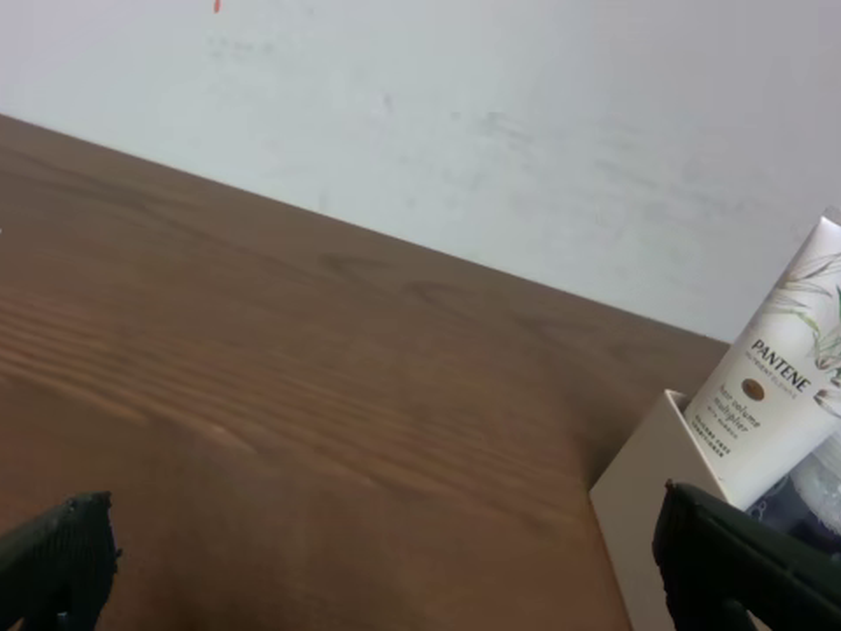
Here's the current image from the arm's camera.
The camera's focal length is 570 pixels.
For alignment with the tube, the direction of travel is right.
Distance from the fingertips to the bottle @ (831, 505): 27.6 cm.
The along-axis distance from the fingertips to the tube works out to 14.5 cm.
